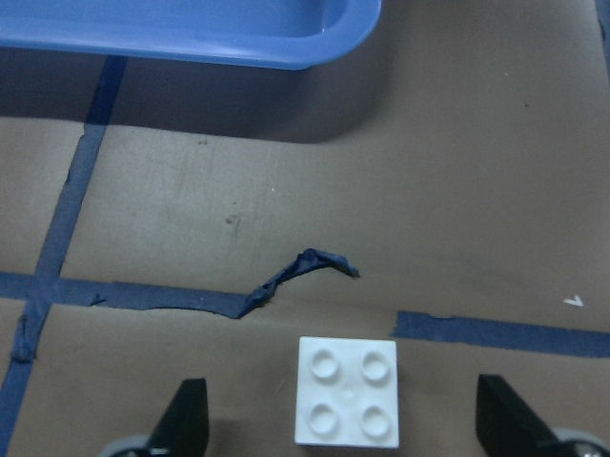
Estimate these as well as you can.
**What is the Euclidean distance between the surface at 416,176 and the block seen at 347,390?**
95 mm

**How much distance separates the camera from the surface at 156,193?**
185 mm

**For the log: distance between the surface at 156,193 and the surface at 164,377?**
74 mm

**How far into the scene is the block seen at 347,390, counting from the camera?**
140 mm

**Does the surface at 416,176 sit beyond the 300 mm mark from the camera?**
no

